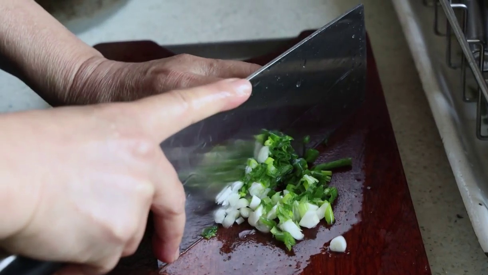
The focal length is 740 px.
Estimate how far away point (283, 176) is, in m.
0.481
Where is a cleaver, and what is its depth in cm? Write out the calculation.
Position in the image: (279, 106)
Edge pixels: (159, 264), (363, 34)
Apparent size = √((363 − 159)² + (264 − 34)²) = 307 px
Real size ≈ 19.0 cm
Distance = focal length × real size ÷ apparent size = 740 × 19.0 ÷ 307 = 45.8 cm
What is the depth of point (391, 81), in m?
0.583
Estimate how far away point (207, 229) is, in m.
0.464
